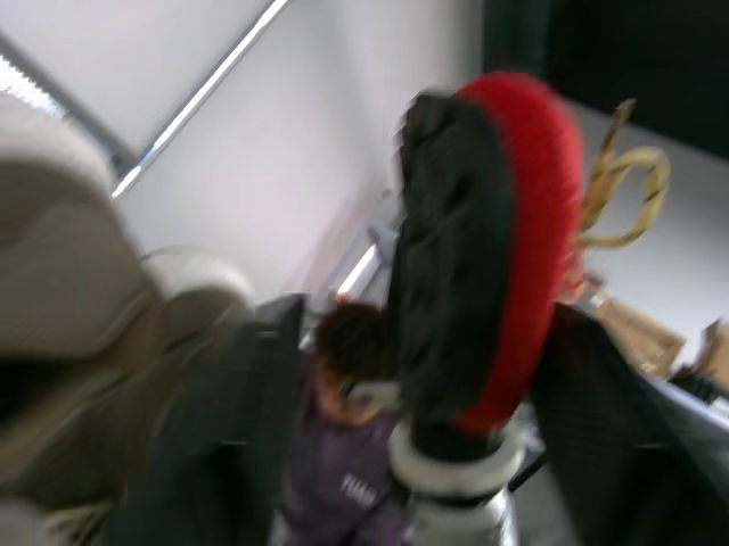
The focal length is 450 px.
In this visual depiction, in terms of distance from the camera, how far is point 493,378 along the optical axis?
0.264 feet

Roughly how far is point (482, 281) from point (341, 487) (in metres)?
0.97

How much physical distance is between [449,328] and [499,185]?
2.5 centimetres

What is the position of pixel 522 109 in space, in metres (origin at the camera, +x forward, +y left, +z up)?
(0.074, -0.025, 0.026)

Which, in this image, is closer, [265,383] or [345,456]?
[265,383]

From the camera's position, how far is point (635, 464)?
0.205 feet

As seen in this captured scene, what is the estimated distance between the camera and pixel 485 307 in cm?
7.5

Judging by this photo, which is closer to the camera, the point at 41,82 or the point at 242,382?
the point at 242,382

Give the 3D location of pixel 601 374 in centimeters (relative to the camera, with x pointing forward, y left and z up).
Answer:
(7.0, -3.7, -1.6)

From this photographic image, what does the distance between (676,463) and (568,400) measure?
0.02 metres

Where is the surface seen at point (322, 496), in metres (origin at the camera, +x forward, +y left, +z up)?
(0.928, 0.092, -0.470)

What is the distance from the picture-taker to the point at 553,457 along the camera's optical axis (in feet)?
0.25

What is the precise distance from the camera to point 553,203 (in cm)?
6.9

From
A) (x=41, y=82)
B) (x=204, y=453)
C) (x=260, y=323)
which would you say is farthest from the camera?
(x=41, y=82)

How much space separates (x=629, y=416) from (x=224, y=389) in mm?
61

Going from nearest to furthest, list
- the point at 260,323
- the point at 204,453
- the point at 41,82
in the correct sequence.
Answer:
the point at 204,453 < the point at 260,323 < the point at 41,82

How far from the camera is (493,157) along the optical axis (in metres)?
0.07

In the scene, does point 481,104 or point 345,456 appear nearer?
point 481,104

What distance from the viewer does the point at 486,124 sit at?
0.247ft

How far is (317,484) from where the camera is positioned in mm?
931

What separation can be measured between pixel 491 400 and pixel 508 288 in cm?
2.3

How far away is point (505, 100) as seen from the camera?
0.250 ft
